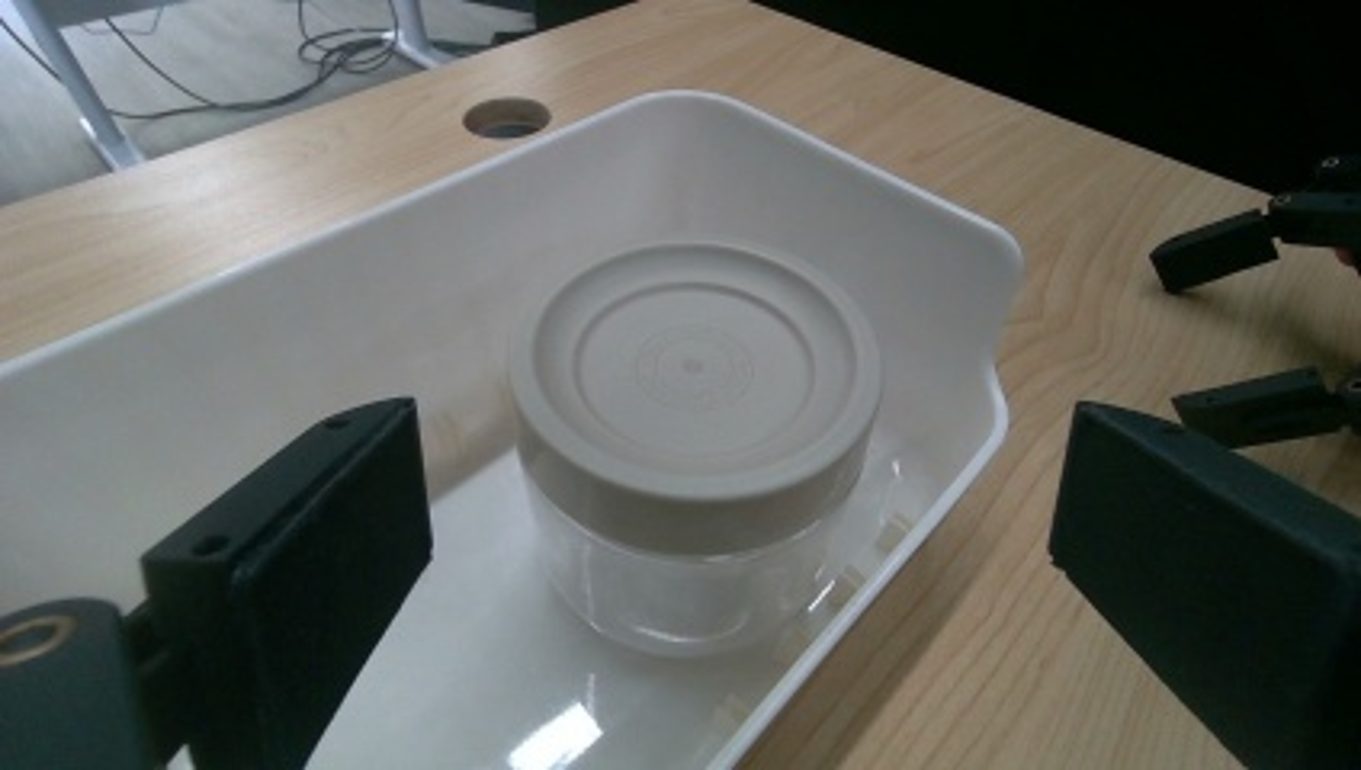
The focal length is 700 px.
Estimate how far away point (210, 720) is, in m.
0.060
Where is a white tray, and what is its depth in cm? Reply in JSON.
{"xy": [152, 405], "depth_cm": 15.4}
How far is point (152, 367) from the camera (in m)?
0.150
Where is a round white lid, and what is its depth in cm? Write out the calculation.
Position in the image: (698, 376)
Endpoints: (518, 398), (878, 382)
Size in the image = sqrt((878 - 518)**2 + (398 - 382)**2) = 360 px
True size ~ 7.2 cm
Depth = focal length * true size / size in the image = 700 * 7.2 / 360 = 14.0 cm
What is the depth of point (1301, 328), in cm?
29.9
